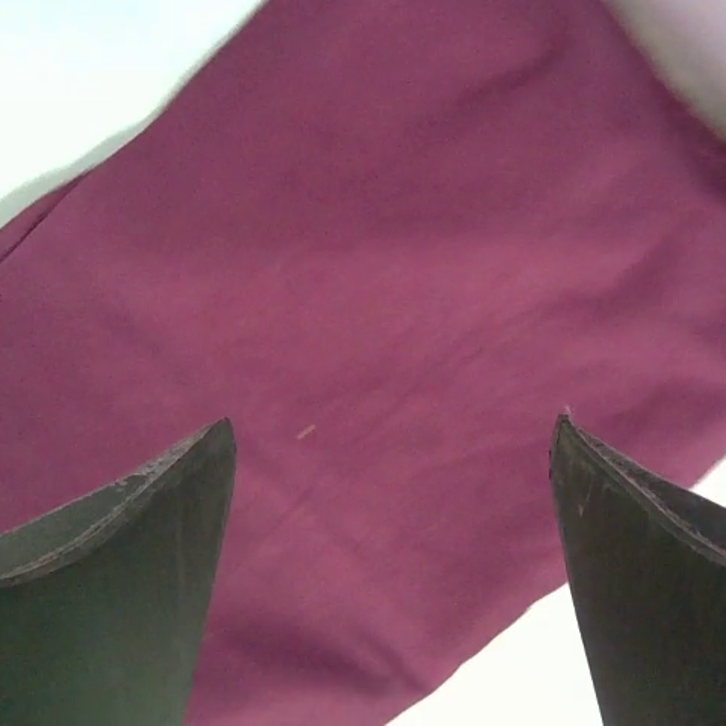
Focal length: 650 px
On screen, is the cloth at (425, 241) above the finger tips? Yes.
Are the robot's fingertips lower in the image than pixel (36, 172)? Yes.
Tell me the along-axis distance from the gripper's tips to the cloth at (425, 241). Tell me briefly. 0.151 m along the approach axis.
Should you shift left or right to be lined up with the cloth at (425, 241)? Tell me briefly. Right.
